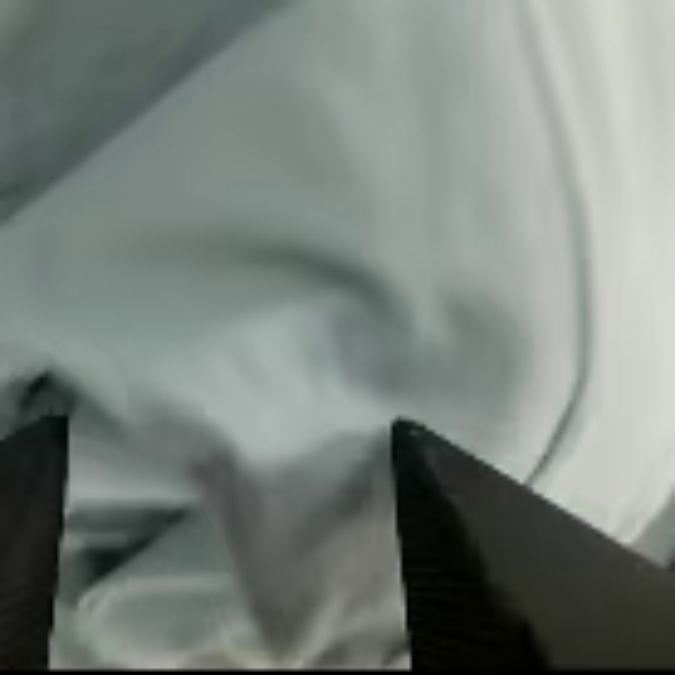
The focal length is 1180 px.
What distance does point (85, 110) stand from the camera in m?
0.24

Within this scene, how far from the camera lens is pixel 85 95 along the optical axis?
0.24m

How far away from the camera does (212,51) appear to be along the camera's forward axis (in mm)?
260

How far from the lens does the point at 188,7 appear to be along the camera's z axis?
249mm

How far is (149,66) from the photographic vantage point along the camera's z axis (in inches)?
9.72

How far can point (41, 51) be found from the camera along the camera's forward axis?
8.74 inches

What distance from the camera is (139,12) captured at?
0.781 feet

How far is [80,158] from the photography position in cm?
24.1
